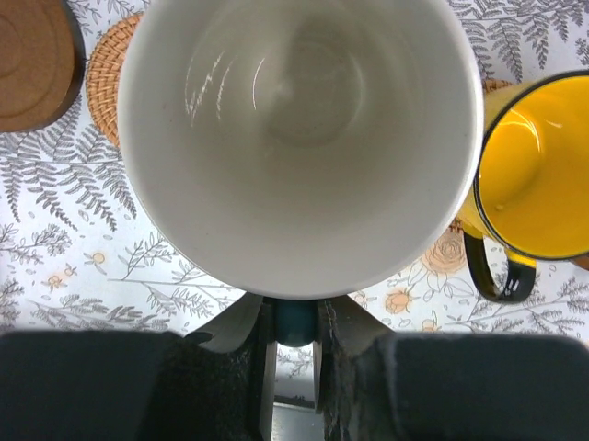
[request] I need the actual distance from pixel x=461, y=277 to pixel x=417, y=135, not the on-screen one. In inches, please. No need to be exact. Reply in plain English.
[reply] Approximately 8 in.
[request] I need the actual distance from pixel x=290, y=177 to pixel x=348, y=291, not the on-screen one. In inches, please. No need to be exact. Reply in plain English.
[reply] Approximately 2 in.
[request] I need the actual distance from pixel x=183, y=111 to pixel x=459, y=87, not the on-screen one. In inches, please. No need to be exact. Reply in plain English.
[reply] Approximately 3 in.
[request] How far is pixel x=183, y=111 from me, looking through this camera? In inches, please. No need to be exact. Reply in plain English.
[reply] It's about 4 in away.
